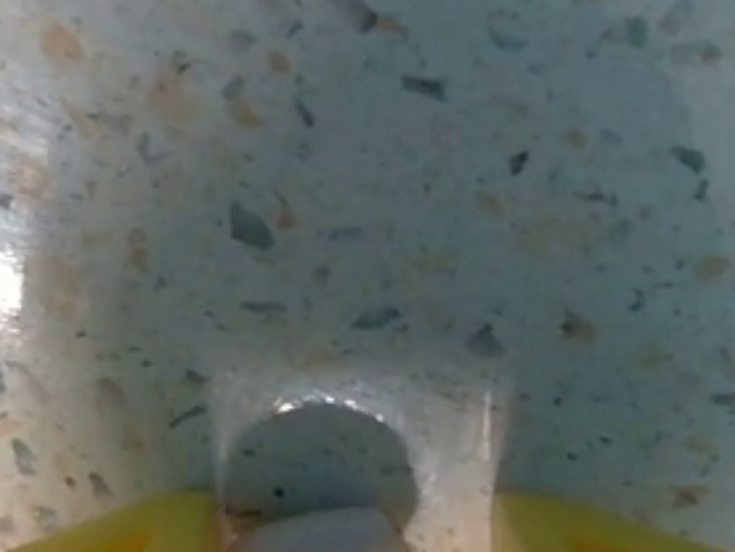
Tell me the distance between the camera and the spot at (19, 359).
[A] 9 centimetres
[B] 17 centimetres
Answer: A
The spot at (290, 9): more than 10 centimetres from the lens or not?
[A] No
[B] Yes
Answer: A
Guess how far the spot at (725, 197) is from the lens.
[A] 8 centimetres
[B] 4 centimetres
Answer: A
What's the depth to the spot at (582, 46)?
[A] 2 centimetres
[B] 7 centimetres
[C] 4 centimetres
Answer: B
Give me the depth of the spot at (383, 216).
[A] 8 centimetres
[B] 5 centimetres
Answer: A
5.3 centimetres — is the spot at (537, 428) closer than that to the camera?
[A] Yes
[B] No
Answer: B
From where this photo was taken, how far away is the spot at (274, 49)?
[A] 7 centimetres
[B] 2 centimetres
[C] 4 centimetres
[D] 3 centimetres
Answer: A
